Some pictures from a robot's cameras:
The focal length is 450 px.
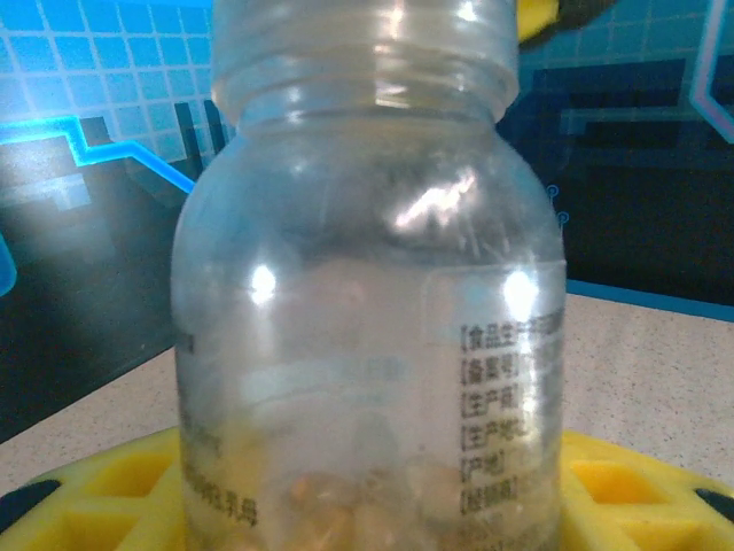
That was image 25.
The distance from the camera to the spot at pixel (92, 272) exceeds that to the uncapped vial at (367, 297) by 45 cm.
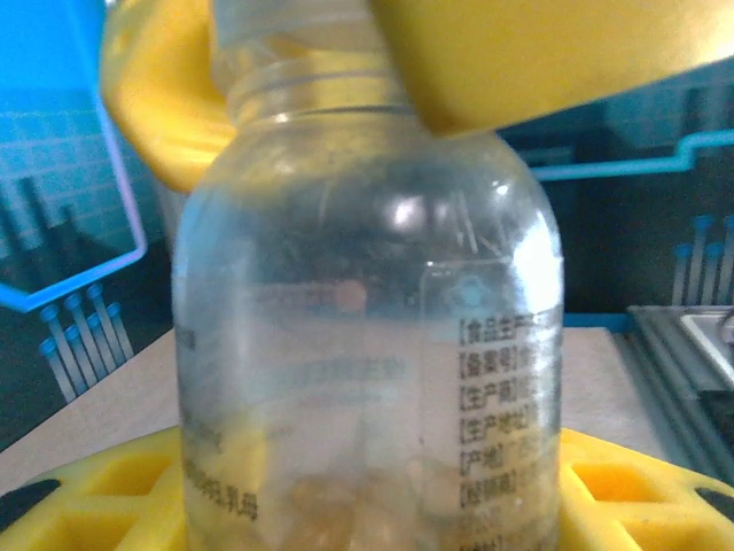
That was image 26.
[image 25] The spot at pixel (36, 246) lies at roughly 45 cm from the camera.
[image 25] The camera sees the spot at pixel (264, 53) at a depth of 5 cm.
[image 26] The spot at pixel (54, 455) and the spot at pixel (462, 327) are 61 cm apart.
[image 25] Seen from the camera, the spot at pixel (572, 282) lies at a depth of 67 cm.
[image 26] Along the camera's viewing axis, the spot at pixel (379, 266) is 5 cm out.
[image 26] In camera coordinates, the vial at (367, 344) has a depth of 5 cm.
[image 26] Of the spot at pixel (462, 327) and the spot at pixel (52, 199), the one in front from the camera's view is the spot at pixel (462, 327).
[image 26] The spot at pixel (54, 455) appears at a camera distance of 50 cm.
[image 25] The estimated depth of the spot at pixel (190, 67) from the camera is 55 cm.
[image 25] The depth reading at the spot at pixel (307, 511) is 5 cm.
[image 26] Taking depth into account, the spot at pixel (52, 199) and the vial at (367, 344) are 69 cm apart.
